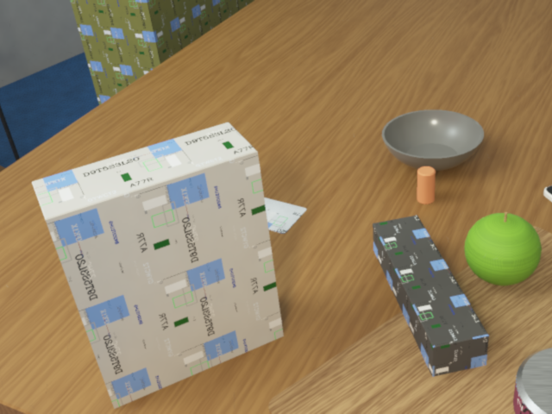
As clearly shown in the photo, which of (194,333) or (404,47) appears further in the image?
(404,47)

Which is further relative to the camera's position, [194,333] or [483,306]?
[483,306]

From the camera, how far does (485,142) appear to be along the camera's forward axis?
903 mm

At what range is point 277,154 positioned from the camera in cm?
93.4

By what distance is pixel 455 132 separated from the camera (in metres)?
0.898

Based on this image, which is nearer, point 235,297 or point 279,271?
point 235,297

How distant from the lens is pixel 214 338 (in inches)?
24.15

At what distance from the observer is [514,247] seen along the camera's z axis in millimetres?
631

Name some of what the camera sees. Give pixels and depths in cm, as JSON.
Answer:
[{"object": "box", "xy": [166, 257], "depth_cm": 54.9}, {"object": "cylinder", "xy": [426, 185], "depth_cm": 78.6}]

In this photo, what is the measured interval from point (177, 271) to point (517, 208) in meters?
0.418

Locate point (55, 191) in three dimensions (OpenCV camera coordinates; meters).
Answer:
(-0.163, -0.012, 0.519)

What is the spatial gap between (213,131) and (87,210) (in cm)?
12.7

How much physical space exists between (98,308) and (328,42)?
2.726 feet

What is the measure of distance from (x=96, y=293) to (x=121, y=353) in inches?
2.64

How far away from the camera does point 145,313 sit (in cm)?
56.7

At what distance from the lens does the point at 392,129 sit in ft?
2.943

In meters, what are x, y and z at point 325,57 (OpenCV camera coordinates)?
(0.086, -0.259, 1.194)

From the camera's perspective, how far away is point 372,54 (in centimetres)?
118.3
